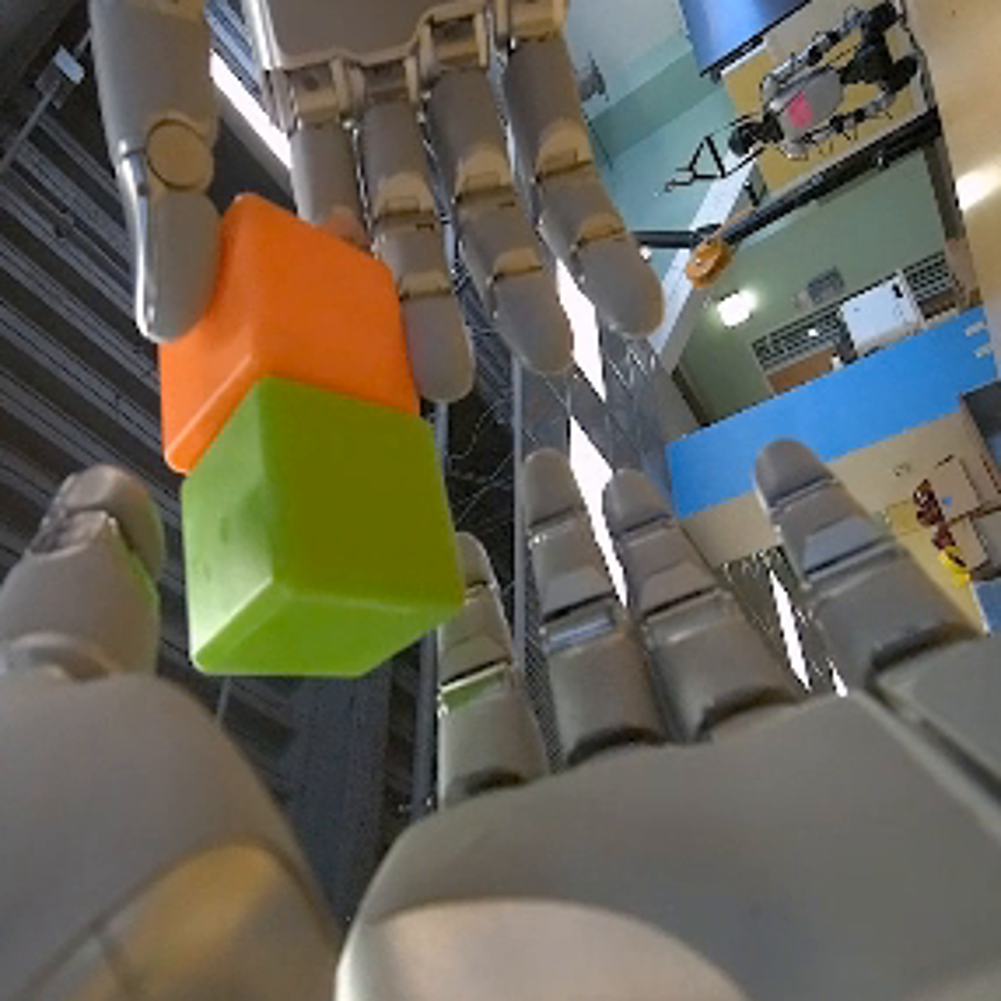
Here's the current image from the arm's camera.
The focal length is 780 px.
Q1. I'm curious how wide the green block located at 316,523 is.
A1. Roughly 0.057 metres.

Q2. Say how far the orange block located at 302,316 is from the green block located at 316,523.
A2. Roughly 0.044 metres.

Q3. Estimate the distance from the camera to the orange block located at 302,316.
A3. Roughly 0.167 metres.

